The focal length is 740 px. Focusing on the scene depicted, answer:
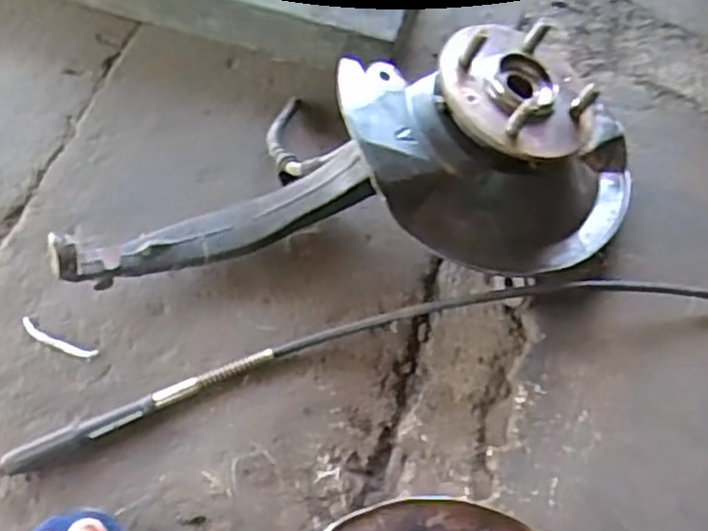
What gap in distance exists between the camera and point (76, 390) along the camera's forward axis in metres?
0.597

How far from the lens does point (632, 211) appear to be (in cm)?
66.8

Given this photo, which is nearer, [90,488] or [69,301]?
[90,488]

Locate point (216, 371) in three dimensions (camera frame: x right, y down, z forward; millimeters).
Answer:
(-111, 86, 597)

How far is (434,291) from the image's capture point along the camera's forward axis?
65.9 cm

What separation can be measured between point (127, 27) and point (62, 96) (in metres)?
0.108

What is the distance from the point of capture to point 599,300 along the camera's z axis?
646mm

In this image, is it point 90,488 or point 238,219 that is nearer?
point 90,488

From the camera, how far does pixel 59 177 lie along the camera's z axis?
0.697m

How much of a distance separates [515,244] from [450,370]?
0.119 metres

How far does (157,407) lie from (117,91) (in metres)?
0.333

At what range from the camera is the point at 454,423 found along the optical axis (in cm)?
60.1

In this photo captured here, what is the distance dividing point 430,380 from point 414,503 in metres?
0.123

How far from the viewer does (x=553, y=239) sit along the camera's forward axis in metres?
0.624

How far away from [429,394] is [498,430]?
6.2 centimetres

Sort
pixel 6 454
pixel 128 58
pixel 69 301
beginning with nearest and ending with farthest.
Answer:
pixel 6 454, pixel 69 301, pixel 128 58

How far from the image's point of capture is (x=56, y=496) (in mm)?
561

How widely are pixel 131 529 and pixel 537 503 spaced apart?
30.9 cm

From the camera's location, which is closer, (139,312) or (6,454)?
(6,454)

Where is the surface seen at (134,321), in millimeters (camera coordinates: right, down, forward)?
(-187, 48, 628)

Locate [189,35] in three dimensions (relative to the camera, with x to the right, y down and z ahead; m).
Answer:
(-0.172, -0.241, 0.773)

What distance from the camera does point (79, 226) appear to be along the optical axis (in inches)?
26.51

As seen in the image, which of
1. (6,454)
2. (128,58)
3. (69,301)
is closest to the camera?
(6,454)
